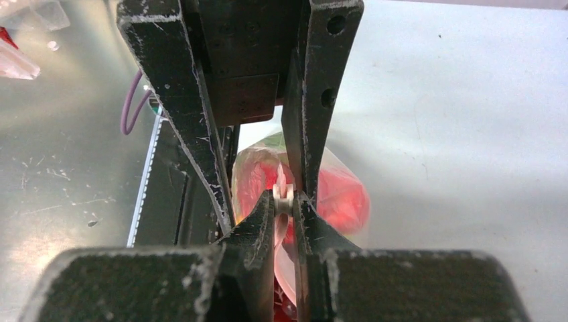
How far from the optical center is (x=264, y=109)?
17.9 centimetres

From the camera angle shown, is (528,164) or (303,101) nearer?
(303,101)

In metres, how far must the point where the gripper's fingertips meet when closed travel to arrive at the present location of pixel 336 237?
0.07

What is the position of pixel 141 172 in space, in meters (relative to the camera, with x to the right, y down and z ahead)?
(-0.228, 0.015, 0.452)

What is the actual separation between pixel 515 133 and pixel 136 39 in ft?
1.96

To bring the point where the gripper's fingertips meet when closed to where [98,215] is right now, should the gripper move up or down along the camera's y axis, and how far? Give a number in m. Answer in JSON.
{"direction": "down", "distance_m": 0.061}

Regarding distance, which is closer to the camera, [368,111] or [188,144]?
[188,144]

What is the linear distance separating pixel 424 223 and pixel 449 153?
131 millimetres

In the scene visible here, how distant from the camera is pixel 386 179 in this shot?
18.09 inches

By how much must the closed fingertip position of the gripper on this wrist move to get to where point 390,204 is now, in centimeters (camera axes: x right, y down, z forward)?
(16.1, 4.8, 29.6)

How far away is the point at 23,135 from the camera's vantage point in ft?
1.54

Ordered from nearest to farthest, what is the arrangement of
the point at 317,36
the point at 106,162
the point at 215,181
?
1. the point at 317,36
2. the point at 215,181
3. the point at 106,162

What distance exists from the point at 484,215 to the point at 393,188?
144mm

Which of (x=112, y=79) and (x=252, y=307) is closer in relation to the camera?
(x=252, y=307)

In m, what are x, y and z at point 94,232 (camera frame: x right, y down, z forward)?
(-0.280, 0.102, 0.418)

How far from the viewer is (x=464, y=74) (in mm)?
535

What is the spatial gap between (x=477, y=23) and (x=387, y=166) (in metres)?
0.39

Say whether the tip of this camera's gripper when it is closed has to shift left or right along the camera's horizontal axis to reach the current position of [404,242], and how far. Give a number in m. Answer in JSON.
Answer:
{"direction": "right", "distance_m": 0.176}

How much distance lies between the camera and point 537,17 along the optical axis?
589mm

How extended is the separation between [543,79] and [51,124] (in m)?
0.88

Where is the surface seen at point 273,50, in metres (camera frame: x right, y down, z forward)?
(-0.006, -0.052, 0.133)

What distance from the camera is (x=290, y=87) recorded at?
0.15 meters

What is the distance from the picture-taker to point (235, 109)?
0.17 meters

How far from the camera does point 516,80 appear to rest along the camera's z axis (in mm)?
532

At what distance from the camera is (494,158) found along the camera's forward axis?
1.562 ft

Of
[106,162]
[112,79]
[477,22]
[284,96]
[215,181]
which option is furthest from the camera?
[477,22]

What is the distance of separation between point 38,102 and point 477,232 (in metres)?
0.75
